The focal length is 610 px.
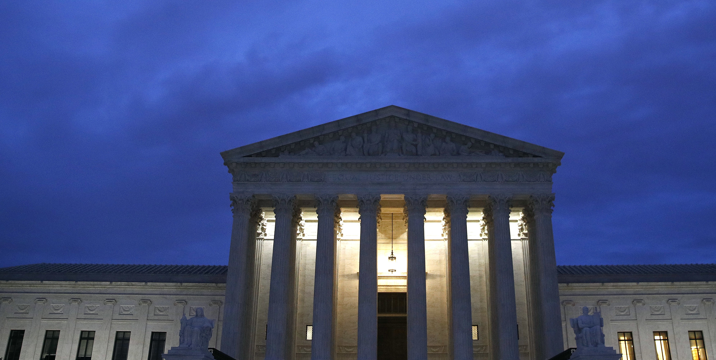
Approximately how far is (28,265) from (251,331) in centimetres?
2621

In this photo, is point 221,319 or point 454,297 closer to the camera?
point 454,297

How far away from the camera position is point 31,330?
4471 centimetres

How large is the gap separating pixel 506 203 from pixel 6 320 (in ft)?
120

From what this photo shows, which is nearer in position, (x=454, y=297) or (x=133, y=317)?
(x=454, y=297)

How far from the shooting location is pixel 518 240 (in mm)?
44008

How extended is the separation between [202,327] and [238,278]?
24.7ft

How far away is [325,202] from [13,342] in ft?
85.7

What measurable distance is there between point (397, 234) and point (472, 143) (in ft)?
34.4

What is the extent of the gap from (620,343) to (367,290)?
66.8ft

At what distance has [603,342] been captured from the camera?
26.7 metres

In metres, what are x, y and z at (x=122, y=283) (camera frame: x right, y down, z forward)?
(-17.24, 7.63, 45.21)

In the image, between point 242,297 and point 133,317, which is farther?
point 133,317

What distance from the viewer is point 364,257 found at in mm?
36030

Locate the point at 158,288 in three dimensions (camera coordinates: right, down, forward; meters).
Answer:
(-14.63, 8.00, 45.14)

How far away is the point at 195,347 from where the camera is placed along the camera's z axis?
27656mm

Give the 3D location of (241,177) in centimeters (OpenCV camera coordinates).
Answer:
(-713, -14, 3788)

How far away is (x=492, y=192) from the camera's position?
3684 centimetres

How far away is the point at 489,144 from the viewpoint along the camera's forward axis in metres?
37.7

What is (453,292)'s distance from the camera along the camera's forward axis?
35152 mm

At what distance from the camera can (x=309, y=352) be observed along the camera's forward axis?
40.3 meters
